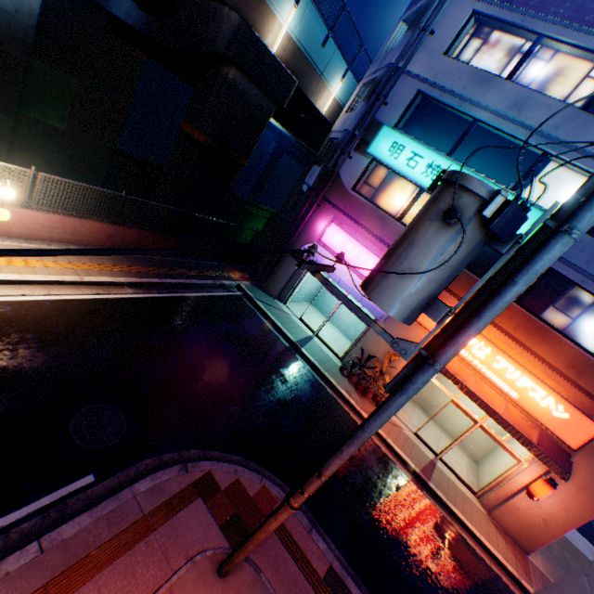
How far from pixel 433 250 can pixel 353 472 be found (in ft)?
28.8

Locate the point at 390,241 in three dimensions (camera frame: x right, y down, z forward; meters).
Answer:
(4.08, -2.42, 12.99)

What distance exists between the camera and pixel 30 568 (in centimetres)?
414

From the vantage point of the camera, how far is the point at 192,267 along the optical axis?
13.8m

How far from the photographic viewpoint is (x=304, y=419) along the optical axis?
10141 millimetres

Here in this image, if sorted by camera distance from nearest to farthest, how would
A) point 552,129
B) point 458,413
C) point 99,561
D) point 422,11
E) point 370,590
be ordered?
point 99,561
point 370,590
point 552,129
point 422,11
point 458,413

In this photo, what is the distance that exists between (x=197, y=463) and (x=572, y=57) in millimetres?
17244

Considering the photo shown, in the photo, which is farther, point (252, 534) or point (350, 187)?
point (350, 187)

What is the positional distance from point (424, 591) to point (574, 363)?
8.42 metres

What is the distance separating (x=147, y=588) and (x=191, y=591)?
2.39ft

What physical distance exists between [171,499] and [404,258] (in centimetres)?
622

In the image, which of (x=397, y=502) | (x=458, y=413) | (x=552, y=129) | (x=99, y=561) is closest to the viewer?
(x=99, y=561)

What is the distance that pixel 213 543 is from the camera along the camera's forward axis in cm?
561

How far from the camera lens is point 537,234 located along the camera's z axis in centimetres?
306

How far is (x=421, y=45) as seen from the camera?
12148mm

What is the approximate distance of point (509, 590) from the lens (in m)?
9.22

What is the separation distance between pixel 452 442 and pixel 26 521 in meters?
13.4

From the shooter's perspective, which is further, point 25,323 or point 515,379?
point 515,379

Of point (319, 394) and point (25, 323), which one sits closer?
point (25, 323)

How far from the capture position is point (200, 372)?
30.1ft

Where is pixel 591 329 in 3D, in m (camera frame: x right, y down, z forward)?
(10.15, 1.10, 10.23)

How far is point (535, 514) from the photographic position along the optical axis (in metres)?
10.7

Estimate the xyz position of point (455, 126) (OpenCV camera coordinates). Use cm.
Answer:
(650, -699, 1220)
